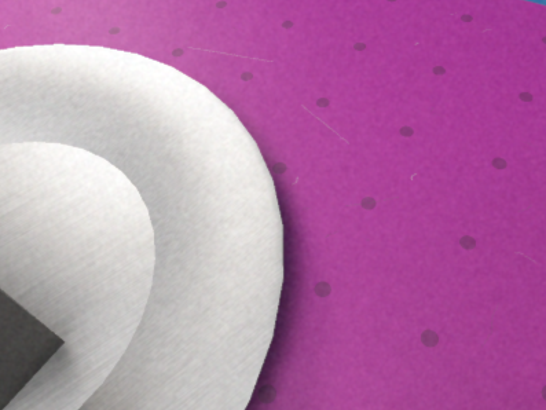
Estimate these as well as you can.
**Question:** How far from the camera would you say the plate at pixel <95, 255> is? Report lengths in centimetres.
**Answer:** Around 24 cm

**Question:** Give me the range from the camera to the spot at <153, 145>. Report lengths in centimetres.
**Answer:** Around 26 cm

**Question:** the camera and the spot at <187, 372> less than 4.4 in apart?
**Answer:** Nope

